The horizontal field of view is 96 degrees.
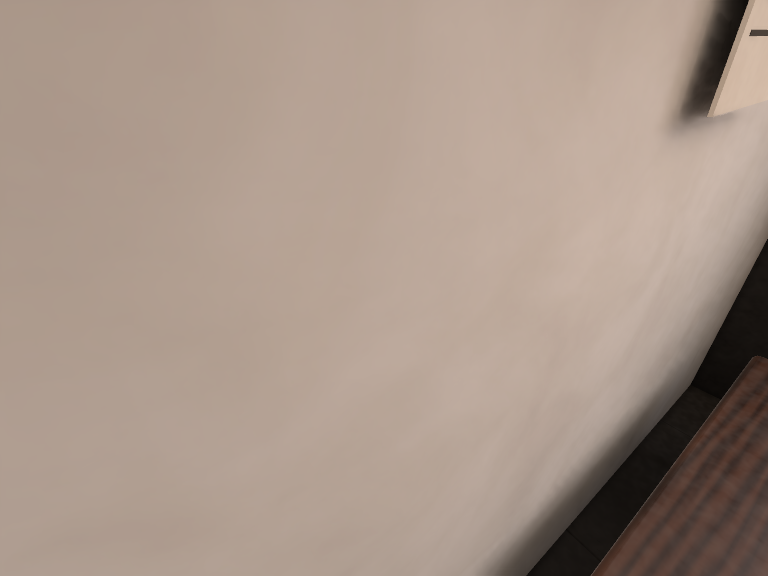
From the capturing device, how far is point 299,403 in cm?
35.1

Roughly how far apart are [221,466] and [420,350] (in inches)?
9.63

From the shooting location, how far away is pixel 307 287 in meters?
0.303

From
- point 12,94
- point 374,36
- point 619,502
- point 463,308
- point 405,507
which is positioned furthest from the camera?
point 619,502

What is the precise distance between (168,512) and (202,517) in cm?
3.7

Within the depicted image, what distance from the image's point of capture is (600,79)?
1.419 ft

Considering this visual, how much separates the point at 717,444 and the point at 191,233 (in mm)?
1656

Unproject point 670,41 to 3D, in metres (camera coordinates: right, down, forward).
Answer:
(0.411, -0.354, 0.493)

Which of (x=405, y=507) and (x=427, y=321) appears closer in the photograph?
(x=427, y=321)

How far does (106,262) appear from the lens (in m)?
0.213

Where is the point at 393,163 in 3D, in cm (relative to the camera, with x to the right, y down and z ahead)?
(0.8, -11.1, 30.5)

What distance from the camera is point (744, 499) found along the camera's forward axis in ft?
3.310

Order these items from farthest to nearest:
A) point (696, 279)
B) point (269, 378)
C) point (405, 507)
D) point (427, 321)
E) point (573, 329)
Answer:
point (696, 279)
point (573, 329)
point (405, 507)
point (427, 321)
point (269, 378)

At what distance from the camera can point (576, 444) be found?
3.623 ft

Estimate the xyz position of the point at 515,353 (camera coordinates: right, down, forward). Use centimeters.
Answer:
(22.7, 11.3, 59.4)

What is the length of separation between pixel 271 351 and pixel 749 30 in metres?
0.803

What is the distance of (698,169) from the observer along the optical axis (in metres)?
0.768

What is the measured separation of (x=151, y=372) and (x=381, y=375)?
0.233 meters

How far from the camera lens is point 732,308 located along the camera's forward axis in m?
1.983

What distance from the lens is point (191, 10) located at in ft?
0.629

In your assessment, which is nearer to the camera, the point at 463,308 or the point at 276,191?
the point at 276,191

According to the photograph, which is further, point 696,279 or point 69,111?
point 696,279

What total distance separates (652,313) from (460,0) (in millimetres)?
1087
